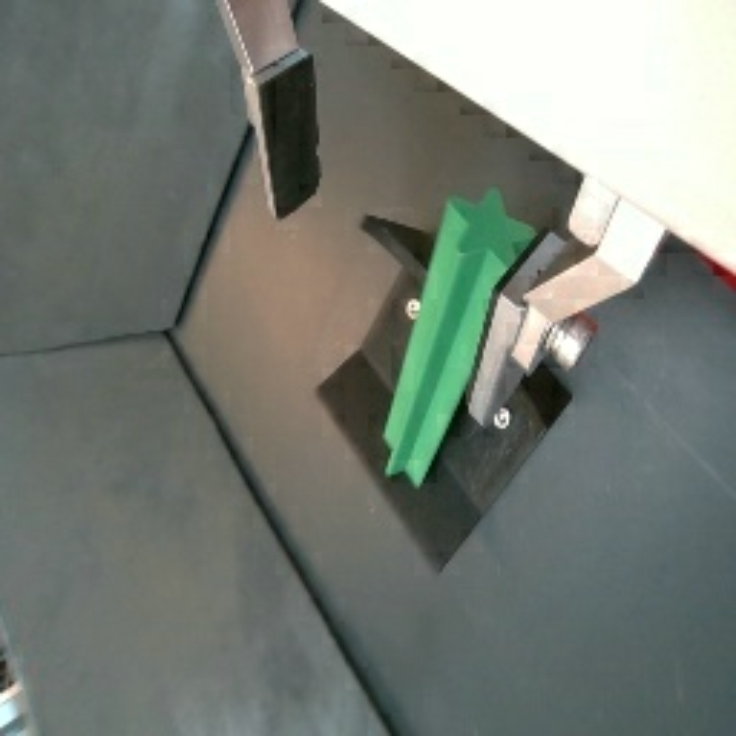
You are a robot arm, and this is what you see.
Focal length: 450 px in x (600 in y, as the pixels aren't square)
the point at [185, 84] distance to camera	0.351 m
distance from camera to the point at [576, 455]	0.256 m
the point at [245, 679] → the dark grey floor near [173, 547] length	0.102 m
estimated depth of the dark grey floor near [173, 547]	0.377 m
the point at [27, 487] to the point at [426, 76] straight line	0.419 m
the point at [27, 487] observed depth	0.396 m
